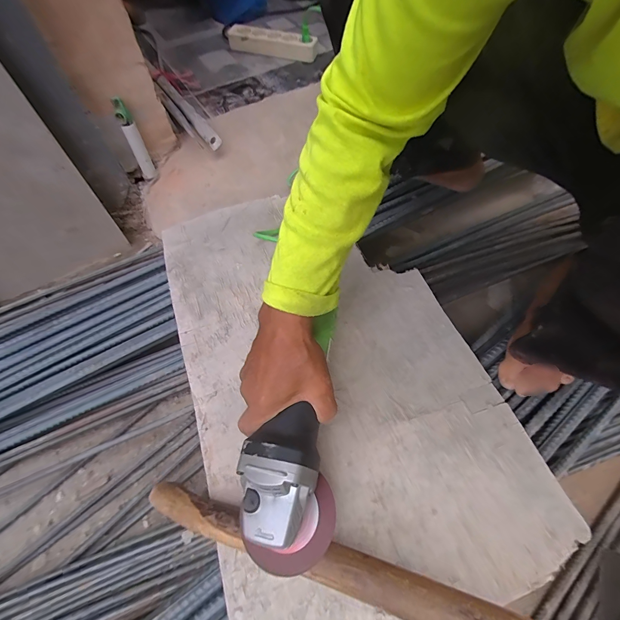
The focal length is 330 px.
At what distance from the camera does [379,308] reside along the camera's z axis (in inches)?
20.10

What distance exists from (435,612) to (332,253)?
0.32 meters

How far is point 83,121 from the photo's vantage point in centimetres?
55.7

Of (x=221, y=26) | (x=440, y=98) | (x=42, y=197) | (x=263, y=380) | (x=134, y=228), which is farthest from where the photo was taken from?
(x=221, y=26)

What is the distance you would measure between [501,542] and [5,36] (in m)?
0.85

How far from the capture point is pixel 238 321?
1.669 feet

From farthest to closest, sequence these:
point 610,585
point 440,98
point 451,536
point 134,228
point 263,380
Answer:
point 134,228 > point 610,585 > point 451,536 > point 263,380 > point 440,98

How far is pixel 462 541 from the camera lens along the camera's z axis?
364 mm

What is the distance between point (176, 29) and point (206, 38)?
9.1 centimetres

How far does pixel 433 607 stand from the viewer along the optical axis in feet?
0.93

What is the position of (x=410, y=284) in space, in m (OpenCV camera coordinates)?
(0.159, -0.040, 0.523)

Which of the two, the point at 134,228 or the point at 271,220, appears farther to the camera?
the point at 134,228

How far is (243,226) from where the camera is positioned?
58.5 cm

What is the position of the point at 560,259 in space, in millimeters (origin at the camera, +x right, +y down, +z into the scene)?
(454, -92, 600)

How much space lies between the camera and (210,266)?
0.55m

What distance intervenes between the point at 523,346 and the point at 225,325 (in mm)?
393

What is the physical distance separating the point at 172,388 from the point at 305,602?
32.6 cm

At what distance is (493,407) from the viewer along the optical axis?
1.396ft

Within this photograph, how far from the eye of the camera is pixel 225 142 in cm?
72.9

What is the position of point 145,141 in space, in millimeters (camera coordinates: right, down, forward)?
(-322, -331, 651)

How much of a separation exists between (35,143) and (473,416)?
73.1 centimetres

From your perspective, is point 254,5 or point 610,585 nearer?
point 610,585
